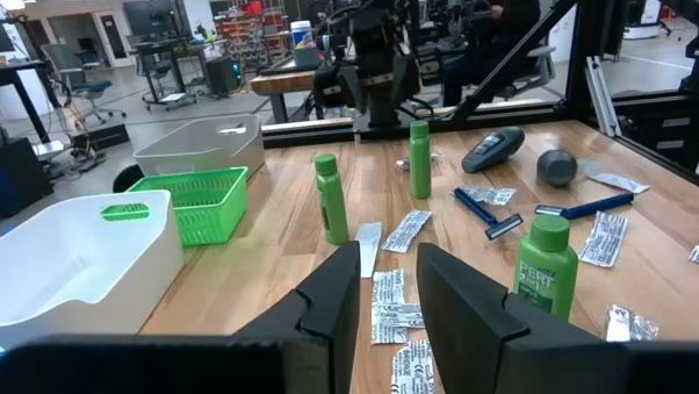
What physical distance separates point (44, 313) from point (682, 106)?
971 millimetres

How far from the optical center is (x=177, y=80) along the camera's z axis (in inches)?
160.79

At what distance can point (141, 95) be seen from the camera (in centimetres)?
410.4

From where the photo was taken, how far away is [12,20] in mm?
3073

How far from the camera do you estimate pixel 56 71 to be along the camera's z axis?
11.317ft

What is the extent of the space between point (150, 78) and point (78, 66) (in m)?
0.626

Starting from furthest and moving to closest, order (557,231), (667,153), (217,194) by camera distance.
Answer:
(667,153)
(217,194)
(557,231)

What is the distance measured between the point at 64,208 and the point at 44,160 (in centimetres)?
395.9

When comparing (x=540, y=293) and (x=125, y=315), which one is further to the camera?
(x=125, y=315)

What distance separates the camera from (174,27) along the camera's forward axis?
388.7 centimetres

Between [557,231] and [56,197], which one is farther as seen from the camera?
[56,197]

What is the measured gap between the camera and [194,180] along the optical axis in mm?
533

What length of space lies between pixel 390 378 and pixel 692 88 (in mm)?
813

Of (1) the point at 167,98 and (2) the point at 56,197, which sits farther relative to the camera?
(1) the point at 167,98

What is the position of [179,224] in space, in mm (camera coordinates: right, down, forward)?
(-196, 32, 434)

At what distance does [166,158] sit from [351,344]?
53.1 centimetres

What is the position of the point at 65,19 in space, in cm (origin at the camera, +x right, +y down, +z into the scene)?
(-269.3, -168.6, 358.7)

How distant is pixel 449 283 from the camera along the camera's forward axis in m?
0.078

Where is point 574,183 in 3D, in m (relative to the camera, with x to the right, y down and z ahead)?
(0.289, -0.018, 0.476)

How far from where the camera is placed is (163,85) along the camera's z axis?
4165mm

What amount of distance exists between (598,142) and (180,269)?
0.620 m

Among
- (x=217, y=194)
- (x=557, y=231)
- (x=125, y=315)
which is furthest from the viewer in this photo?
(x=217, y=194)

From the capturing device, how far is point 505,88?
715 millimetres
